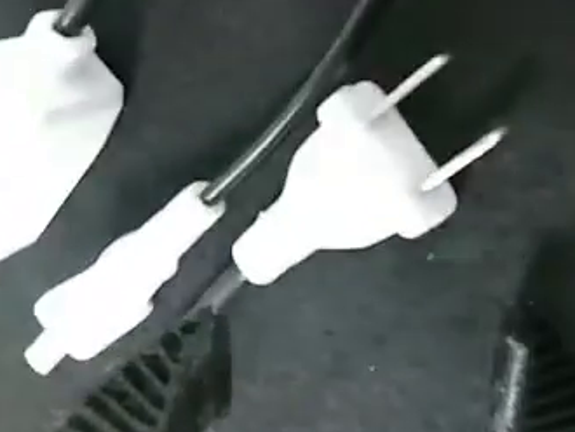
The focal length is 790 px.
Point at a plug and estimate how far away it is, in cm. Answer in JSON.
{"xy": [103, 302], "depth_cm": 14.0}
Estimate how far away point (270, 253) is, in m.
0.128
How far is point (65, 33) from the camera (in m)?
0.129
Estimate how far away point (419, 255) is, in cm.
12.2
